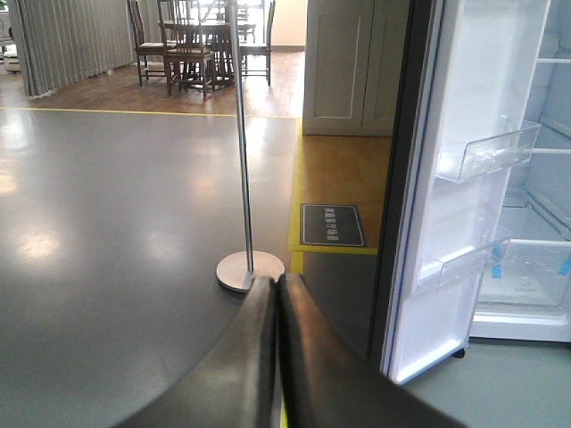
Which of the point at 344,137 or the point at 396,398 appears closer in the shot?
the point at 396,398

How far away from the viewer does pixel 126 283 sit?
1.71 m

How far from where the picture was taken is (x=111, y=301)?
1610 mm

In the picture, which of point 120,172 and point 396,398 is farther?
point 120,172

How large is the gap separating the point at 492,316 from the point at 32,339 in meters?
1.47

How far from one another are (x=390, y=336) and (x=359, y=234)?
101.1 cm

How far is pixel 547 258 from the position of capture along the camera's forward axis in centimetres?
135.1

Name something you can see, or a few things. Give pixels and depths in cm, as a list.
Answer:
- dark floor sign (332, 226): 216.5 cm

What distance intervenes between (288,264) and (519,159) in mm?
1042

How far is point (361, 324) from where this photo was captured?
150.2cm

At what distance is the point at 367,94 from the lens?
143.76 inches

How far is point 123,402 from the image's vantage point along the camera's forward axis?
120.5cm

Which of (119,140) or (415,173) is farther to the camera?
(119,140)

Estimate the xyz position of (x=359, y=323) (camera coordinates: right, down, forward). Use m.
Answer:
(0.287, 0.439, 1.502)

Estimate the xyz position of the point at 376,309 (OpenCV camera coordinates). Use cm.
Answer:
(24.7, 28.4, 108.5)

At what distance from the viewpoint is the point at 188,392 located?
0.07 metres

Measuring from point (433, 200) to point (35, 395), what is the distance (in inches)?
46.22

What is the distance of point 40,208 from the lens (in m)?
2.34
